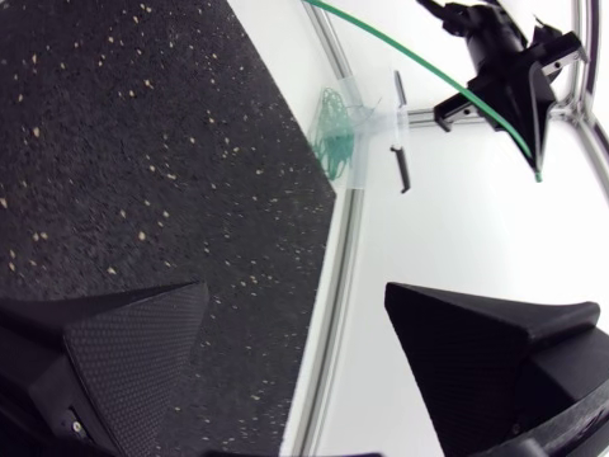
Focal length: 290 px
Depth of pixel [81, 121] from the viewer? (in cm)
About 15.7 centimetres from the camera.
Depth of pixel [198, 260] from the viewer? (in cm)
About 27.1 centimetres from the camera.
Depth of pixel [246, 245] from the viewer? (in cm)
About 34.3 centimetres from the camera.
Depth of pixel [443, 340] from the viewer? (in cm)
About 6.6 centimetres from the camera.
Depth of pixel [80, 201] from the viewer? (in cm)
About 16.2 centimetres from the camera.
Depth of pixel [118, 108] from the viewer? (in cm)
About 18.6 centimetres from the camera.
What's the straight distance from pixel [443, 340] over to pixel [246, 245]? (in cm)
~29.6 centimetres
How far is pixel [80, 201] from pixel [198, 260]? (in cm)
Roughly 13.3 centimetres.
